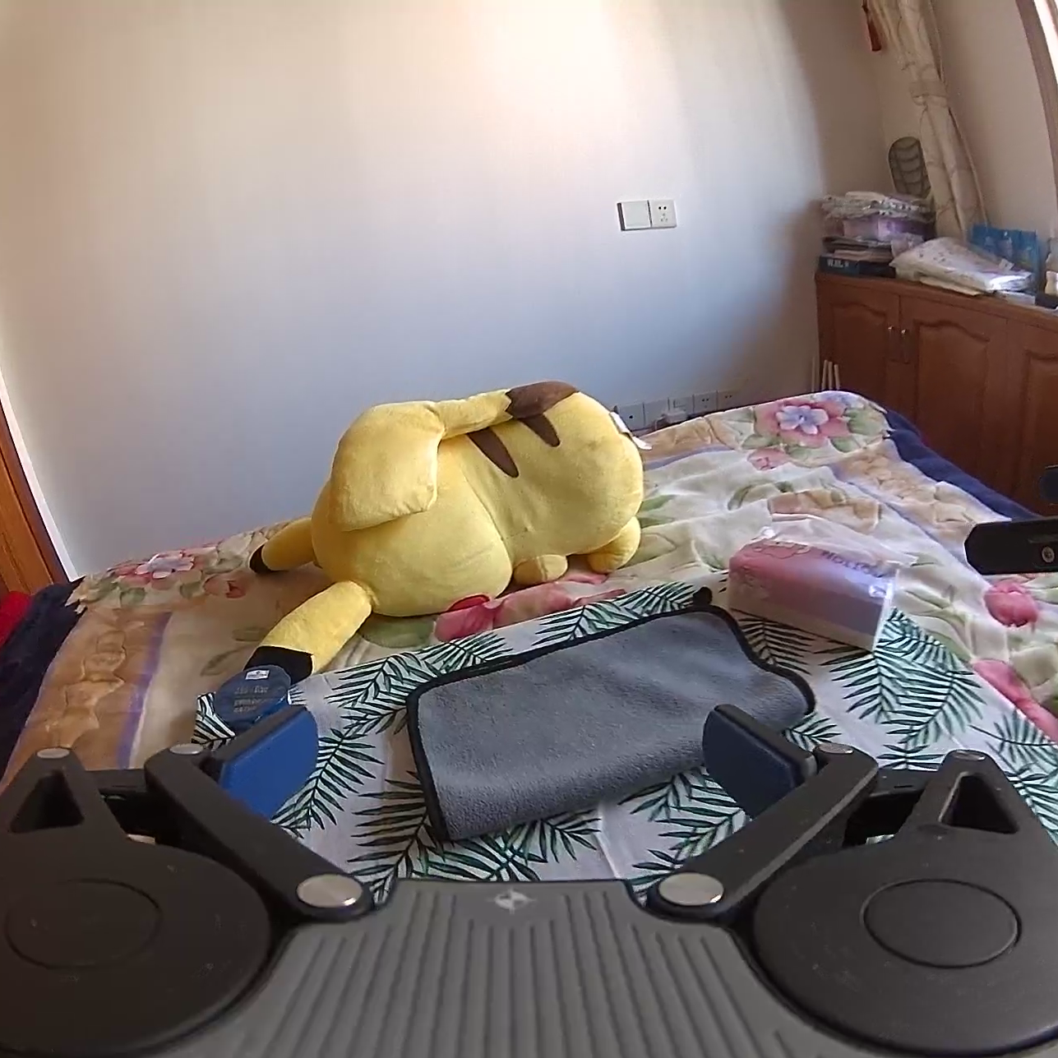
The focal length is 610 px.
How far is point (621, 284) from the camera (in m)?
1.510
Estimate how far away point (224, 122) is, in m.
1.080
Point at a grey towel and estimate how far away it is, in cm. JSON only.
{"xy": [592, 708], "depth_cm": 45.4}
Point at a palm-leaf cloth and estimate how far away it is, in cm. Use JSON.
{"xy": [945, 683], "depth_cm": 40.8}
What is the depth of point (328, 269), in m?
1.341
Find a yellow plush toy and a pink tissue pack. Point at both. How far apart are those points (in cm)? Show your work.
Yellow plush toy: at (477, 502), depth ~ 63.4 cm
Pink tissue pack: at (814, 589), depth ~ 48.1 cm
Difference across the image ~ 30.8 cm
Depth difference = 63.4 - 48.1 = 15.3 cm
Distance = sqrt(difference across the image**2 + depth difference**2) = sqrt(30.8**2 + 15.3**2) = 34.4 cm
